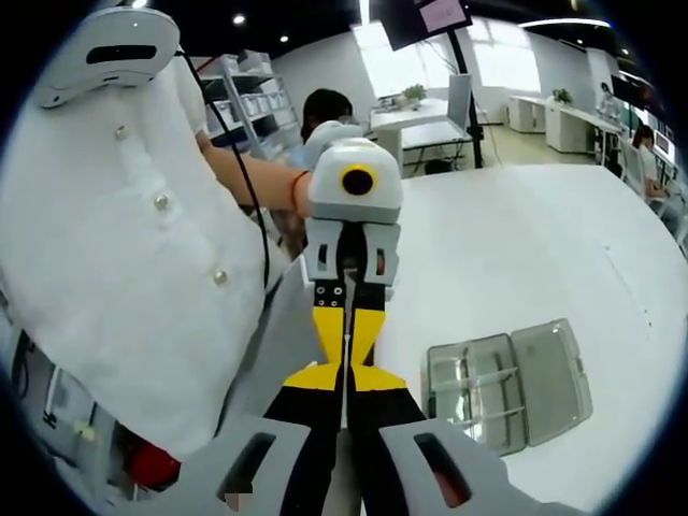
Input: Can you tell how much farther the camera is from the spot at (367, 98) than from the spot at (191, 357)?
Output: I'd say 342 cm.
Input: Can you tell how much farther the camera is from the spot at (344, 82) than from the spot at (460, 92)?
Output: I'd say 280 cm.
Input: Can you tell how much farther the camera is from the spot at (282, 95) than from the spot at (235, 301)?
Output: I'd say 223 cm.
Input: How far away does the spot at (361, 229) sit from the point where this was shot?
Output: I'd say 19 cm.
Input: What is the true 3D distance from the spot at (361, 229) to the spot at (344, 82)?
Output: Close to 473 cm.
